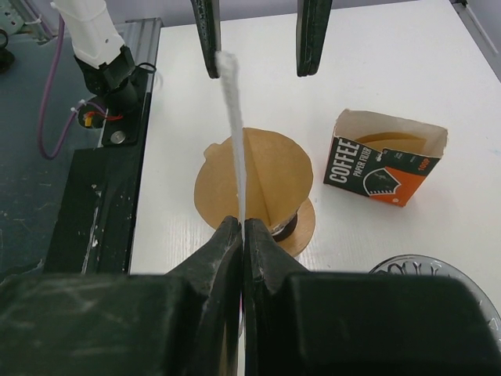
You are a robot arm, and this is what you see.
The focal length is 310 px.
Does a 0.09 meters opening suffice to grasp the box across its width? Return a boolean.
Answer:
False
